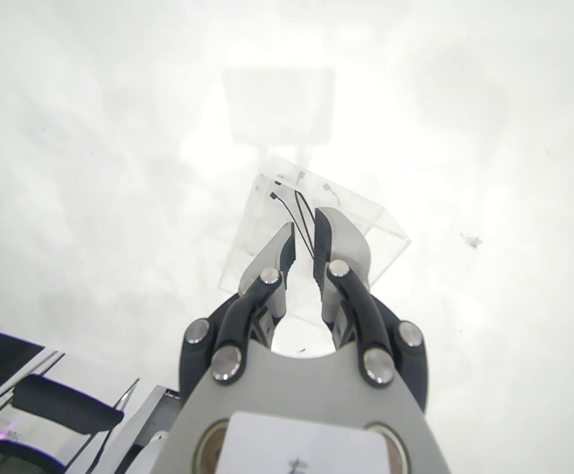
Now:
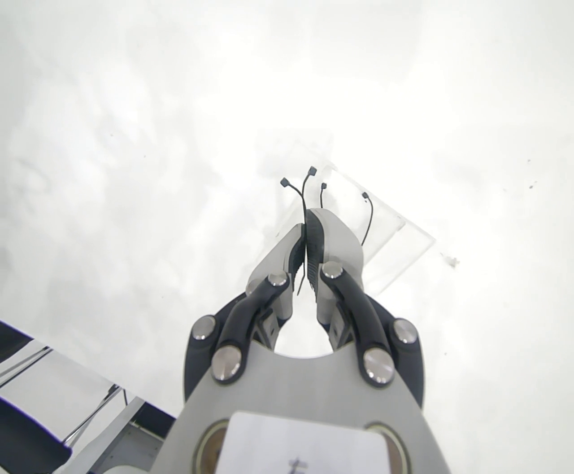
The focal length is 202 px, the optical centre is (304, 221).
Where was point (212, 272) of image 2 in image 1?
[204, 273]
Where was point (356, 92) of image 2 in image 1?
[350, 27]
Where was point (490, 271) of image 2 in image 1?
[518, 248]
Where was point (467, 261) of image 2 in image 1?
[491, 238]
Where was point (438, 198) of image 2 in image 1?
[462, 168]
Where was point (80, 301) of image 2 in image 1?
[75, 311]
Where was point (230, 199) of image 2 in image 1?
[207, 193]
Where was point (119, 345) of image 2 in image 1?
[128, 346]
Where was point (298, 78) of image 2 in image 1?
[266, 14]
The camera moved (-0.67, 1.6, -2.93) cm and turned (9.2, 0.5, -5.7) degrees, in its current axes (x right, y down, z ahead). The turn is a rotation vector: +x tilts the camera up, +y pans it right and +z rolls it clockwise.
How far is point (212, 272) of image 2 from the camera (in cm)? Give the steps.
Match in image 1: (204, 273)
Lens distortion: small
With the camera's turn undone = (204, 273) rotated by (-9.2, -0.5, 5.7) degrees = (190, 298)
Disparity in y = 298 - 272 = 26 px
Pixels from centre = 298 - 221 = 77 px
Depth = (focal length · move down - pixels from centre · move ahead) / disparity = (202 · 1.6 - 77 · (-2.93)) / 26 = (323.2 - (-225.61)) / 26 = 548.81 / 26 = 21.1 cm
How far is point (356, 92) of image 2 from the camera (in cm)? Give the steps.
Match in image 1: (350, 27)
Lens distortion: small
With the camera's turn undone = (350, 27) rotated by (-9.2, -0.5, 5.7) degrees = (358, 86)
Disparity in y = 86 - 92 = -6 px, too small to triangulate
Depth ≈ 14.9 cm
